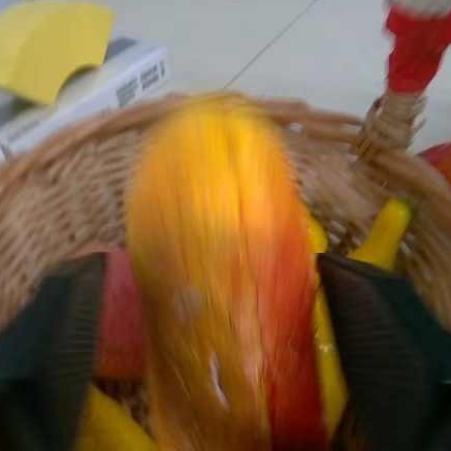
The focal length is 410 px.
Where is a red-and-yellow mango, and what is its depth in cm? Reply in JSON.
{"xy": [215, 289], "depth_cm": 8.3}
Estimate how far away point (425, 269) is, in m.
0.153
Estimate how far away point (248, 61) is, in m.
0.416
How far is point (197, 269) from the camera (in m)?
0.086
